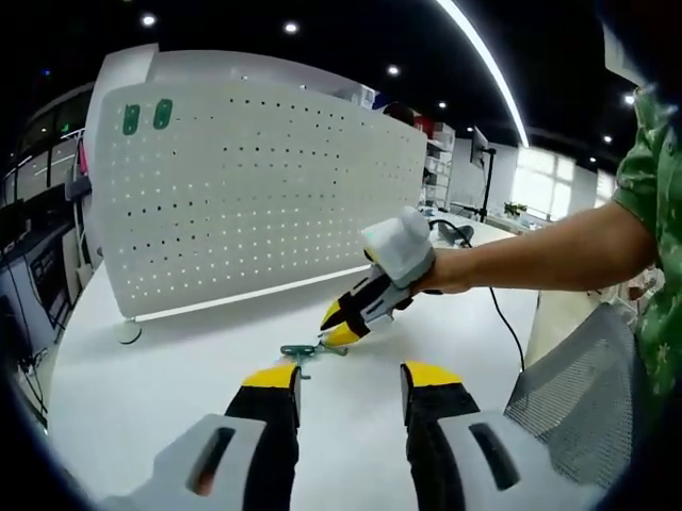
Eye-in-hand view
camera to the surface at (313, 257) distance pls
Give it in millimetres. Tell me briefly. That's 444 mm.
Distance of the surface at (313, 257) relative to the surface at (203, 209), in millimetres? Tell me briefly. 232 mm or so.
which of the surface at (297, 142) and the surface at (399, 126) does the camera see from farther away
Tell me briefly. It's the surface at (399, 126).
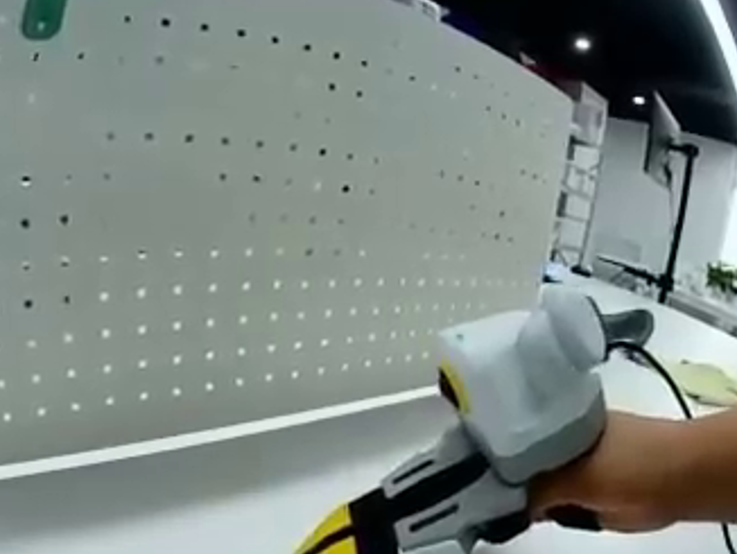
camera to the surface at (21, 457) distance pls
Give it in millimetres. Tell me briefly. That's 251 mm.
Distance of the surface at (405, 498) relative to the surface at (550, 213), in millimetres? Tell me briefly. 433 mm or so.
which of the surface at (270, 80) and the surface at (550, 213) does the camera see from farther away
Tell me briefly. It's the surface at (550, 213).
